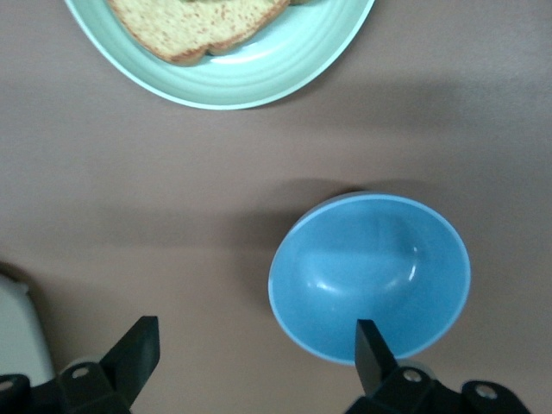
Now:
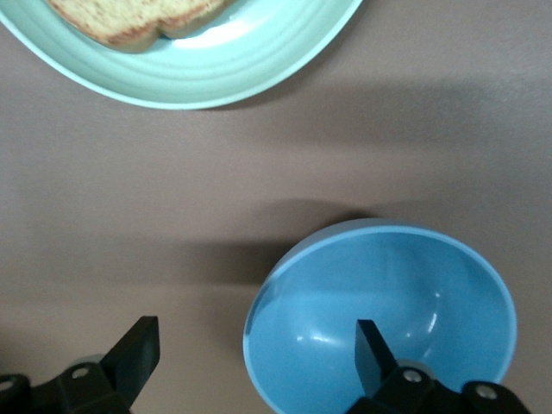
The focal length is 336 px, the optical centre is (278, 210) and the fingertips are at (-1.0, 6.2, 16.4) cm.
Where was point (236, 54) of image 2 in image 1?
[263, 67]
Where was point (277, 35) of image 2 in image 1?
[294, 53]
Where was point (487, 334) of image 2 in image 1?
[451, 278]
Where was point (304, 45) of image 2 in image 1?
[316, 62]
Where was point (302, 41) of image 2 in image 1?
[314, 59]
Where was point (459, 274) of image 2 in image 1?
[431, 233]
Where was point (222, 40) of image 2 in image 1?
[253, 57]
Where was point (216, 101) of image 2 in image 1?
[249, 103]
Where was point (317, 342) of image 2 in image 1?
[323, 291]
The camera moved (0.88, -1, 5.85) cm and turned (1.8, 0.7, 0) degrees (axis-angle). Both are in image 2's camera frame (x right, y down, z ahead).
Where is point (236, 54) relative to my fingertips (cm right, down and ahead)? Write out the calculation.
Same point in image 1: (263, 67)
Lens distortion: small
With the camera's turn undone = (263, 67) rotated by (-1.8, -0.7, 0) degrees = (259, 79)
Disparity in y = 79 − 54 = 25 px
Pixels from centre = 79 − 210 = -131 px
Depth = (focal length × move down − pixels from centre × move ahead) ÷ disparity = (336 × (-1) − (-131) × 5.85) ÷ 25 = (-336 − (-766.35)) ÷ 25 = 430.35 ÷ 25 = 17.2 cm
Right of the camera = (x − centre x) × depth ÷ focal length = (236 − 278) × 17.2 ÷ 336 = -2.1 cm
Down from the camera = (y − centre y) × depth ÷ focal length = (54 − 210) × 17.2 ÷ 336 = -8.0 cm
Offset = (right, down, depth) − fingertips = (-2.1, -8.0, 17.2) − (-1.0, 6.2, 16.4) = (-1.1, -14.2, 0.8) cm
Would the fingertips close on that exact spot? no
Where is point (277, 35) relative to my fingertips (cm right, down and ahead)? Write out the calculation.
Same point in image 1: (294, 53)
Lens distortion: small
With the camera's turn undone = (294, 53) rotated by (-1.8, -0.7, 0) degrees = (290, 66)
Disparity in y = 66 − 35 = 31 px
Pixels from centre = 66 − 210 = -144 px
Depth = (focal length × move down − pixels from centre × move ahead) ÷ disparity = (336 × (-1) − (-144) × 5.85) ÷ 31 = (-336 − (-842.4)) ÷ 31 = 506.4 ÷ 31 = 16.3 cm
Right of the camera = (x − centre x) × depth ÷ focal length = (277 − 278) × 16.3 ÷ 336 = 0.0 cm
Down from the camera = (y − centre y) × depth ÷ focal length = (35 − 210) × 16.3 ÷ 336 = -8.5 cm
Offset = (right, down, depth) − fingertips = (0.0, -8.5, 16.3) − (-1.0, 6.2, 16.4) = (1.0, -14.7, -0.1) cm
Would the fingertips close on that exact spot? no
